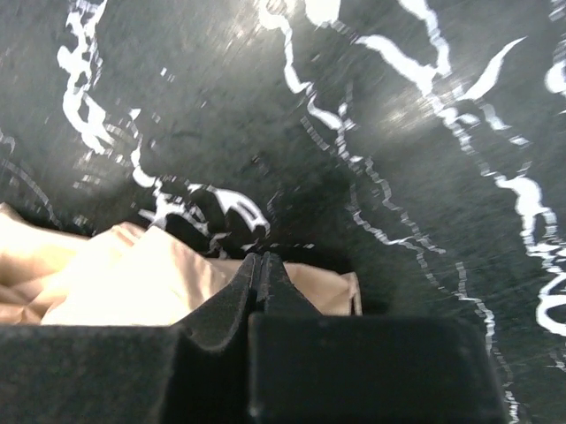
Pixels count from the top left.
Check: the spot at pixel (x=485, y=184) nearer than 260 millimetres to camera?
yes
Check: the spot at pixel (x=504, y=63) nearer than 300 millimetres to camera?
yes
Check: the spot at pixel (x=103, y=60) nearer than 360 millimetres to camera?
yes
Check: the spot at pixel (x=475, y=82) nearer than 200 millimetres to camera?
yes
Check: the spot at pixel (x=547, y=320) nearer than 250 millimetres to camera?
yes
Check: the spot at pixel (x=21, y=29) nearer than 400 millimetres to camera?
yes
